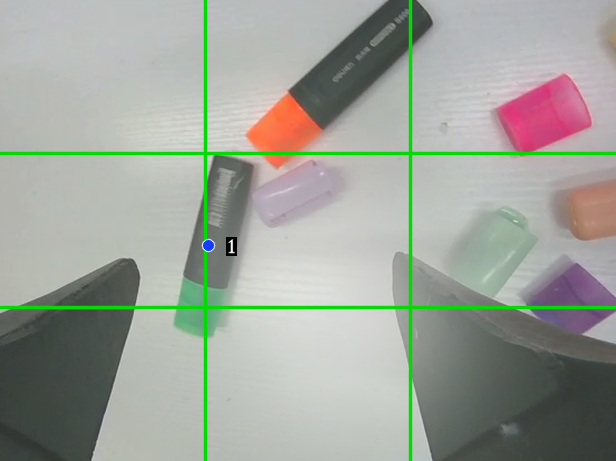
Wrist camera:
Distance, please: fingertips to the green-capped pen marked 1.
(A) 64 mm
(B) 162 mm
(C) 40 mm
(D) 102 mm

D

